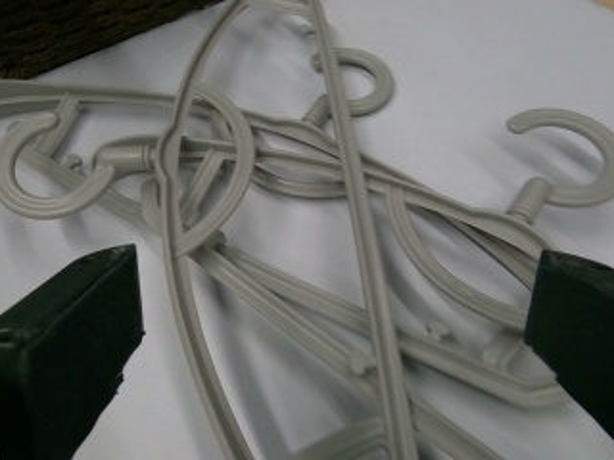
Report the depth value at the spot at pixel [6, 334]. 0.056 metres
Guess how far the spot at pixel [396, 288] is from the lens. 0.210 metres
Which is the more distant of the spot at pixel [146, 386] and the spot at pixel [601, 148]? the spot at pixel [601, 148]
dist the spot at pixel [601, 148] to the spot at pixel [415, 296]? 0.128 metres
